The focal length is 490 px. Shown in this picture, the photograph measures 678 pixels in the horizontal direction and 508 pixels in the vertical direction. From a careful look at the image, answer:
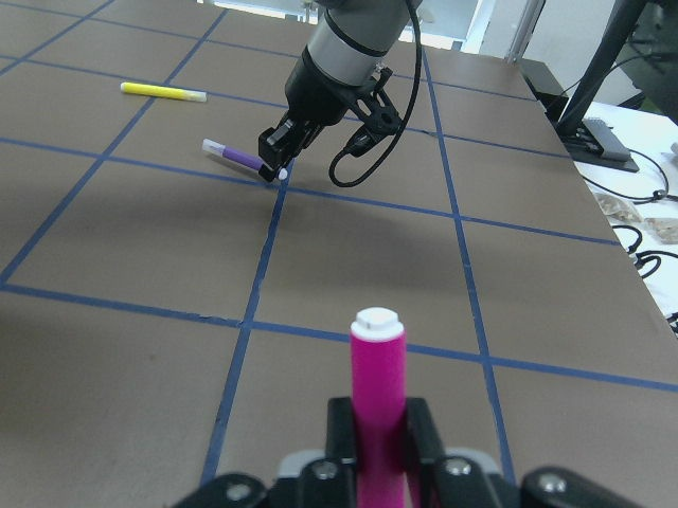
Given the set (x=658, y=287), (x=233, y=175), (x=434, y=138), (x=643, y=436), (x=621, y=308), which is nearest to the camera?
(x=643, y=436)

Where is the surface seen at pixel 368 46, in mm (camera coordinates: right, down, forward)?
(26, -202, 478)

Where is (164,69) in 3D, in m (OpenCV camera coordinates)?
(-0.316, -0.332, 0.882)

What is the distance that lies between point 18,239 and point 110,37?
23.74 inches

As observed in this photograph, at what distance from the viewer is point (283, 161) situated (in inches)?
24.31

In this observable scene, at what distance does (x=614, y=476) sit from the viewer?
16.48 inches

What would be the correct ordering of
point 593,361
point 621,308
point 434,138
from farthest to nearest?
point 434,138, point 621,308, point 593,361

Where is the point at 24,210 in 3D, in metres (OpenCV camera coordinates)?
(-0.355, -0.049, 0.550)

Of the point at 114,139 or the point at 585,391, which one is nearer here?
the point at 585,391

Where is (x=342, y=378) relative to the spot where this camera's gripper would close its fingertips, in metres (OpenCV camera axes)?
(-0.010, 0.056, 0.290)

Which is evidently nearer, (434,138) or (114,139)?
(114,139)

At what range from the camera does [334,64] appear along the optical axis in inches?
19.57

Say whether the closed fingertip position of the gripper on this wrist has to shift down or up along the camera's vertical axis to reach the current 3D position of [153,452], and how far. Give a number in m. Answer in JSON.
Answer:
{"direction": "down", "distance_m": 0.093}

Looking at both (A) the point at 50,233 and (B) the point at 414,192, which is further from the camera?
(B) the point at 414,192

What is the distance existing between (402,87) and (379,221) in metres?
0.463

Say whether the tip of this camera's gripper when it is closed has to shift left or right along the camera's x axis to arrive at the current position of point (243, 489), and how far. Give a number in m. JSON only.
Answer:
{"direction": "left", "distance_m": 0.033}

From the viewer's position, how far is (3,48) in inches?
33.35

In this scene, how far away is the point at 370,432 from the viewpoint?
0.467ft

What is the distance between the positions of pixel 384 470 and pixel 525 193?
686 millimetres

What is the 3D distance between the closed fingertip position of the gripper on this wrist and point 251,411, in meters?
0.276

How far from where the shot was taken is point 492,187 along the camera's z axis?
753 mm

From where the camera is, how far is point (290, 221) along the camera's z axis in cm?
61.2

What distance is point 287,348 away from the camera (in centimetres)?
46.5

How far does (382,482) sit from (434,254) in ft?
1.571

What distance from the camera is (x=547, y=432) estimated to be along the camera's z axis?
0.441m

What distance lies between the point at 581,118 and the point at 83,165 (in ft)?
3.147

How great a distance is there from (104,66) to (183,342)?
0.632m
